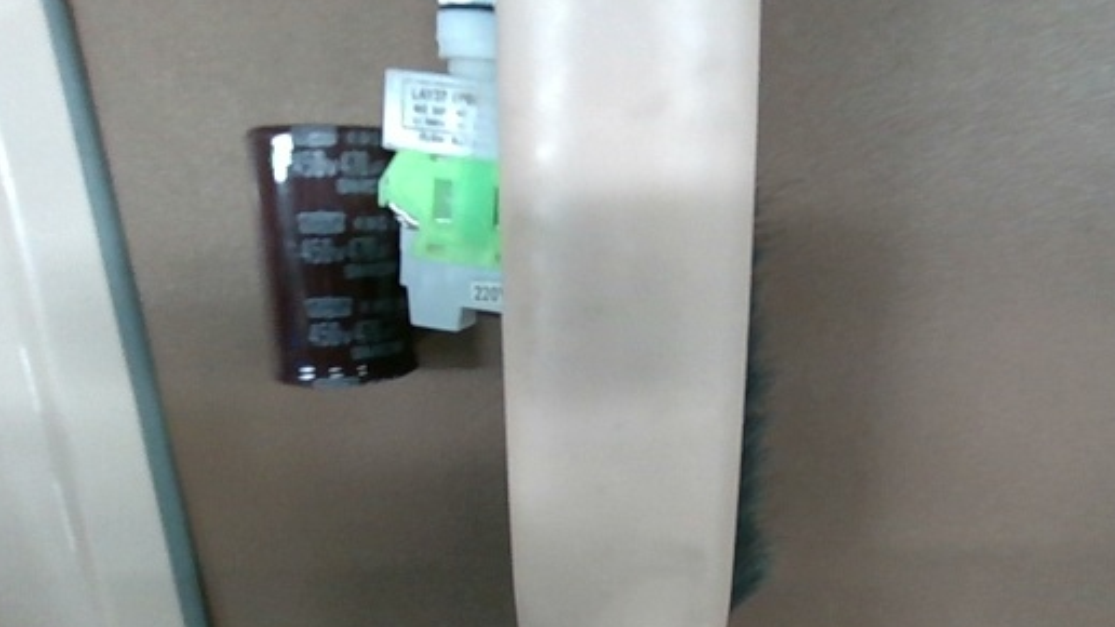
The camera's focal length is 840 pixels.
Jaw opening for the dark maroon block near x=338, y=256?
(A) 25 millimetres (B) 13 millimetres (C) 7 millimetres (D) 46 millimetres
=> A
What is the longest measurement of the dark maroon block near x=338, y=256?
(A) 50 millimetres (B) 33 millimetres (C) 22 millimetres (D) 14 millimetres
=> A
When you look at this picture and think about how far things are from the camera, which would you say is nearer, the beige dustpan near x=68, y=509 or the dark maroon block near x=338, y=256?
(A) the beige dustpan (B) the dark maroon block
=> B
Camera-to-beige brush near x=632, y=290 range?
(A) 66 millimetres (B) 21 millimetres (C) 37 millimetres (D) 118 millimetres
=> D
